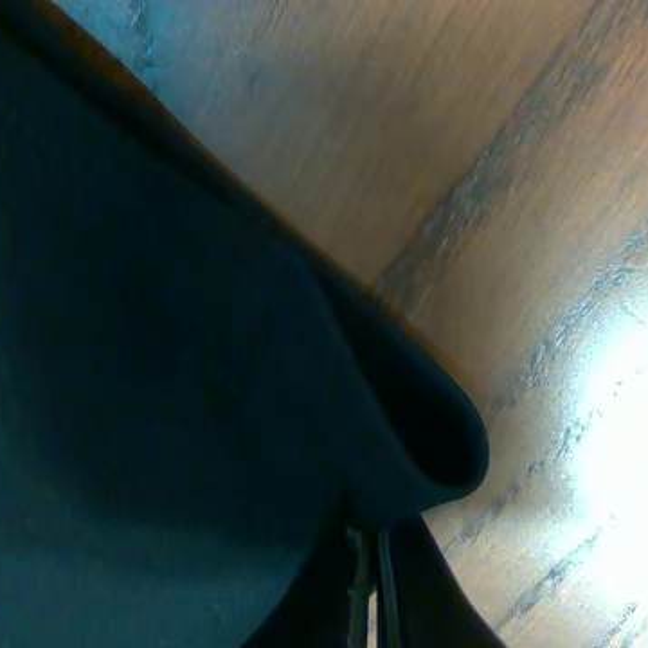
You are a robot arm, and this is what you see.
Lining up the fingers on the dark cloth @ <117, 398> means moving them 0.040 m to the left and 0.022 m up.
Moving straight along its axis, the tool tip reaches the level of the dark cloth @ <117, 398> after 0.006 m.
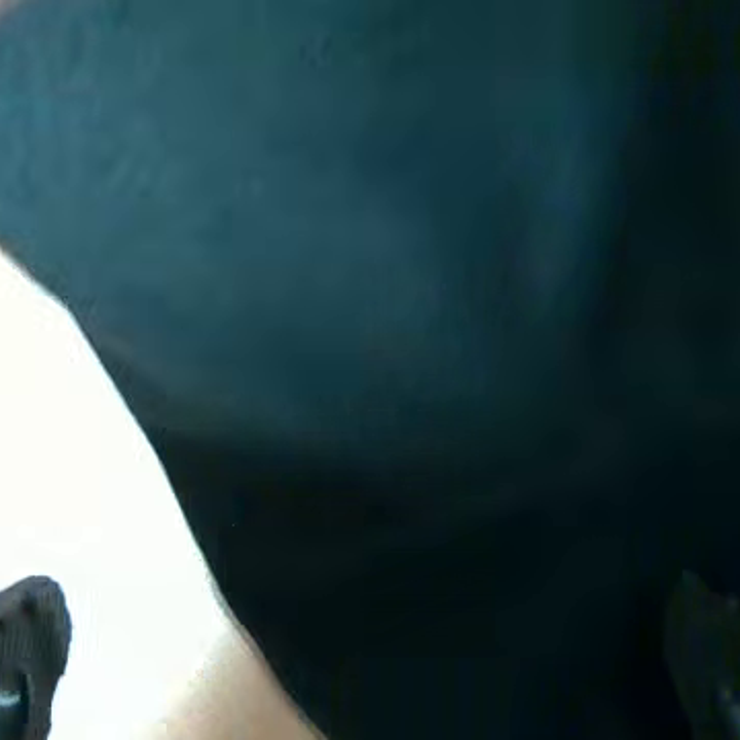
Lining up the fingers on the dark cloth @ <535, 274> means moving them 0.043 m to the right and 0.019 m up.
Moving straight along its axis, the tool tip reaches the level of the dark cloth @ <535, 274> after 0.095 m.
